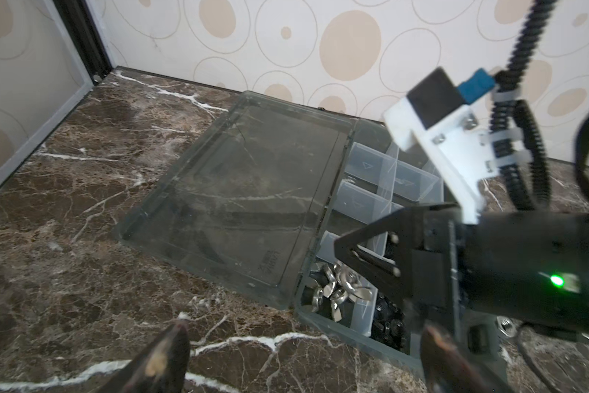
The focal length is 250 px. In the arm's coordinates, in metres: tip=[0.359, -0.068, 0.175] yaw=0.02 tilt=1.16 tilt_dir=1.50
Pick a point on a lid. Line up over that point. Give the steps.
Lid: at (229, 217)
Where the gripper would land: (265, 377)
Gap right in the image ~ -0.059 m
Gap up in the image ~ 0.153 m
Image right, in the arm's axes = (cos(yaw), sin(yaw)) = (cos(0.02), sin(0.02)) = (1.000, 0.020)
Image up, in the arm's axes = (-sin(yaw), cos(yaw)) = (-0.020, 1.000)
Move = gap right * image right + gap up * image up = -0.059 * (1.000, 0.020) + 0.153 * (-0.020, 1.000) = (-0.062, 0.152) m
Target = tip + move = (0.359, -0.068) + (-0.062, 0.152) = (0.297, 0.084) m
Distance to move = sqrt((-0.062)**2 + 0.152**2) = 0.164 m
Lined up already (within 0.02 m)? 0.164 >= 0.02, so no
